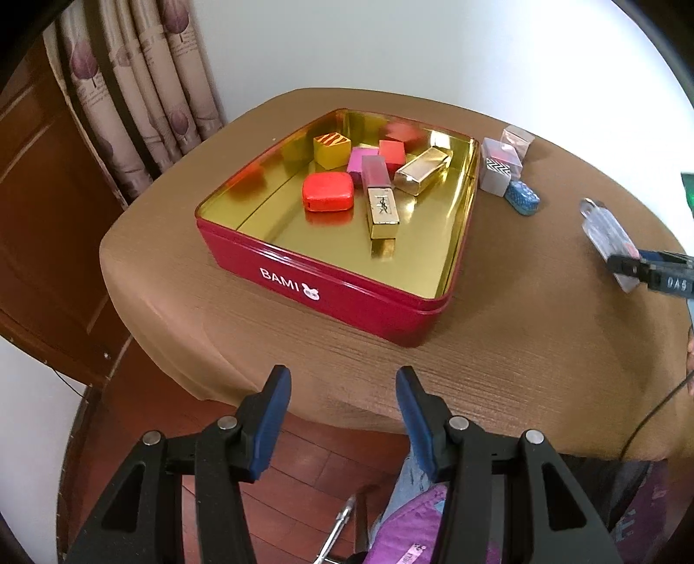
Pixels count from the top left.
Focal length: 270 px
When point (454,410) and point (231,447) are compared by distance to the camera, the closer is point (231,447).
The depth of point (140,411) is 66.9 cm.
How much farther point (145,203) is than point (345,318) from the camera: 11.8 cm.
